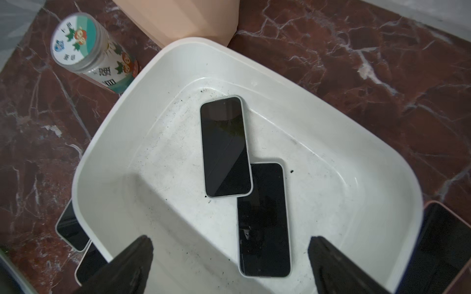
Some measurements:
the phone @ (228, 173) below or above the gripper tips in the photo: above
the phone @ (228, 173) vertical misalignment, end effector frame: down by 0.056 meters
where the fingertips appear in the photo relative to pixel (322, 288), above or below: above
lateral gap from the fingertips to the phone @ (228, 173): left by 0.005 meters
